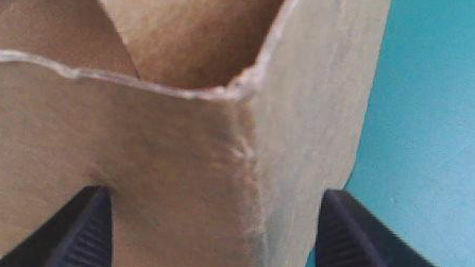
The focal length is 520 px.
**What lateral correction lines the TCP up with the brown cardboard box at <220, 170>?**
0.1cm to the right to line up with the brown cardboard box at <220, 170>.

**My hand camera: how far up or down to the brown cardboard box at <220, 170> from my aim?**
Looks like 2.6cm up.

